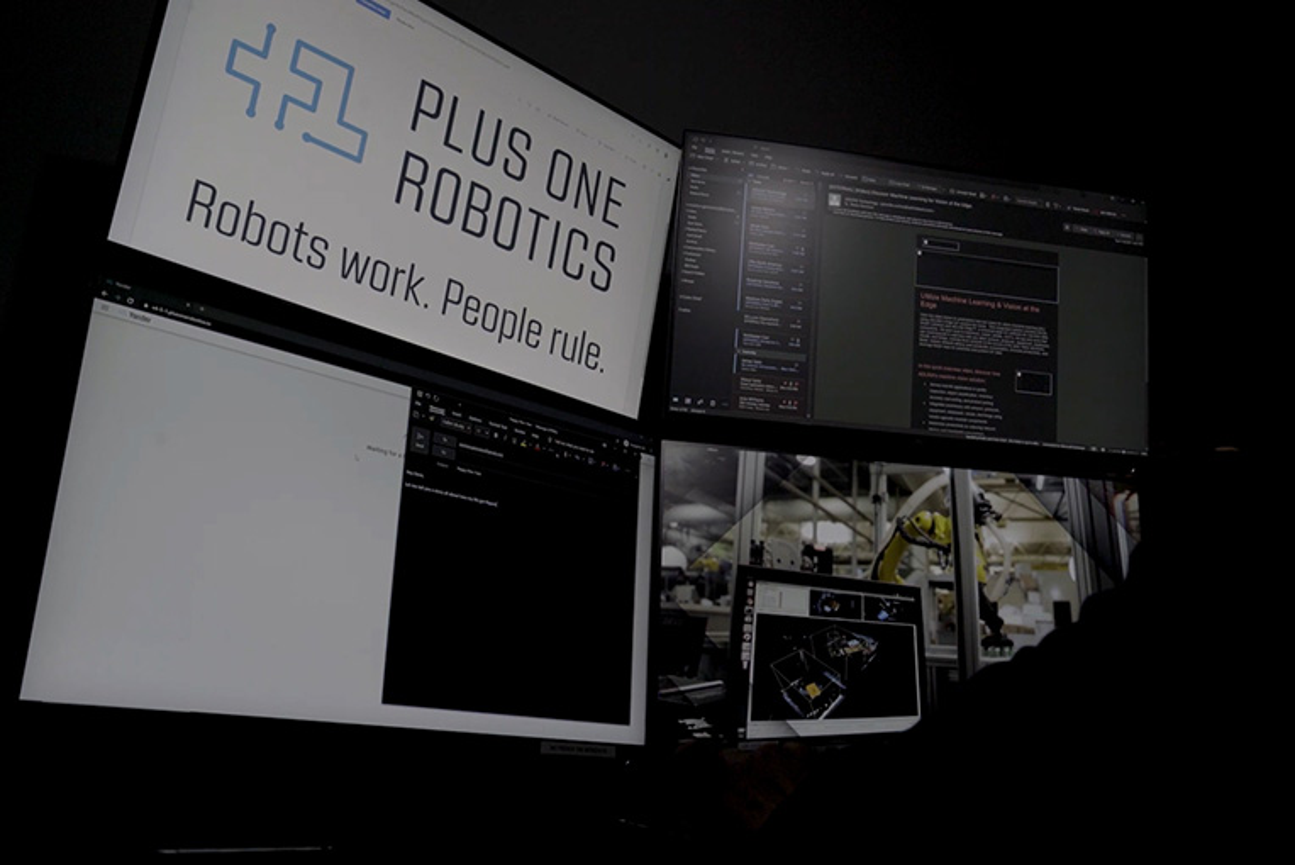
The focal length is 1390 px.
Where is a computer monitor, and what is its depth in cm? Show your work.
Position in the image: (314, 572)
Opposite edges: (29, 475), (644, 684)
Apparent span = sqrt((644 - 29)**2 + (684 - 475)**2) = 650 px
Actual span ~ 60.0 cm
Depth = focal length * actual span / apparent span = 1390 * 60.0 / 650 = 128.3 cm
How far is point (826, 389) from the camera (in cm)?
186.6
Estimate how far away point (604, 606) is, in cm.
151.8
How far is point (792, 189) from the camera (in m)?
1.895
